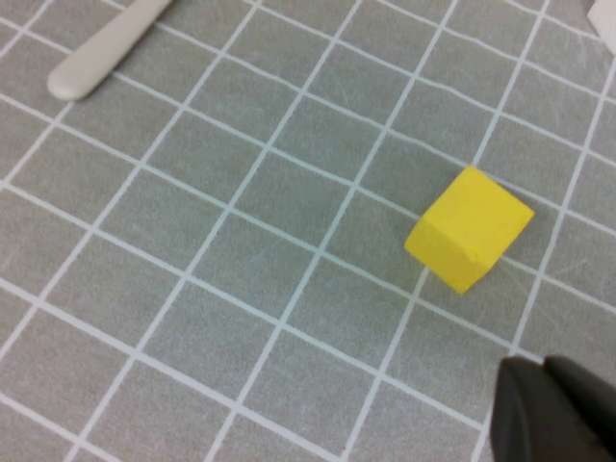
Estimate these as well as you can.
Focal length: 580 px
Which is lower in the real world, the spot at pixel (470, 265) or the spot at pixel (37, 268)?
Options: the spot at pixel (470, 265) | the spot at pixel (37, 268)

the spot at pixel (37, 268)

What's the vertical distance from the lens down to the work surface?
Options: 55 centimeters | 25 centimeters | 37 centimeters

25 centimeters

